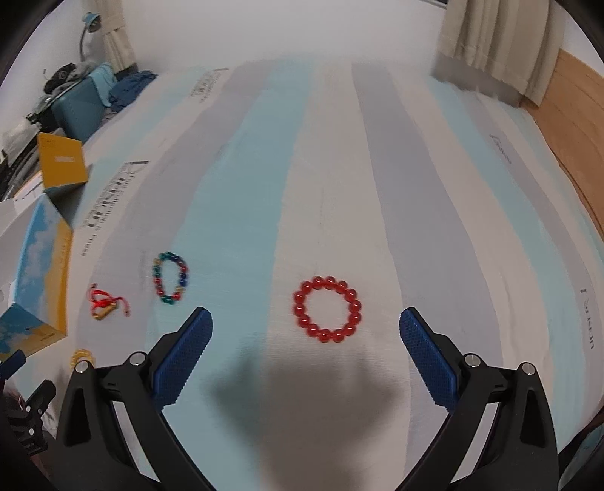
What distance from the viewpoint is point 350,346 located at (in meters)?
0.219

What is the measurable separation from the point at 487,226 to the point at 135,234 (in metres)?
0.586

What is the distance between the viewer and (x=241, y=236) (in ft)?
0.970

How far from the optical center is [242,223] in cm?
30.9

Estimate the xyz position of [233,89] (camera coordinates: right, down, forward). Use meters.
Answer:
(-0.245, -0.514, 0.609)

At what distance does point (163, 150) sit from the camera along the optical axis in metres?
0.428

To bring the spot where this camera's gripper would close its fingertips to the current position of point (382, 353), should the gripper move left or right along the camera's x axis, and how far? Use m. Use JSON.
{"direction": "right", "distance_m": 0.076}

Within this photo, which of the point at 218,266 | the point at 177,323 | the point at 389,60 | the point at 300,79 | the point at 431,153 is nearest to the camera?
the point at 177,323

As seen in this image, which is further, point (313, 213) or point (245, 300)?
point (313, 213)

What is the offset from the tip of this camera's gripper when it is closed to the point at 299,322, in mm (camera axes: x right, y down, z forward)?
(-10, 43, 104)

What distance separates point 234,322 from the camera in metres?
0.231

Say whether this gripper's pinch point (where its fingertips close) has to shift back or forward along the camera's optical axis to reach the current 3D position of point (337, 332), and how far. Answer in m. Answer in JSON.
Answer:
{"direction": "forward", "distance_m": 0.097}

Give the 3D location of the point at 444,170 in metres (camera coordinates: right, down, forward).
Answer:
(0.279, -0.154, 0.401)

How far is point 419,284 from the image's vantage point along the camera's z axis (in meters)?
0.260

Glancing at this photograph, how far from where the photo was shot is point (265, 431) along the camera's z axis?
168 mm

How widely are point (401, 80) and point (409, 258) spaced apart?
2.550 feet

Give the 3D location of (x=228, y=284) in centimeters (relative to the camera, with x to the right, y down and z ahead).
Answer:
(-9.2, 4.4, 25.6)

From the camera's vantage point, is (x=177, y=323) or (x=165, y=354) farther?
(x=177, y=323)

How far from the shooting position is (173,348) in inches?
2.84

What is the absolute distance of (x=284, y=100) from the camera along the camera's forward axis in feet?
1.800

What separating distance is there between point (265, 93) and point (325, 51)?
0.432m

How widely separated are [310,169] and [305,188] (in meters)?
0.049

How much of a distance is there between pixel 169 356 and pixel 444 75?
4.112 feet

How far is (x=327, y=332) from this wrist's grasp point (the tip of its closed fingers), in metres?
0.112

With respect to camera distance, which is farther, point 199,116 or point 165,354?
point 199,116

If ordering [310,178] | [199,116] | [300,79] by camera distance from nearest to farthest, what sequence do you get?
[310,178]
[199,116]
[300,79]

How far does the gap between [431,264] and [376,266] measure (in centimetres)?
8.0
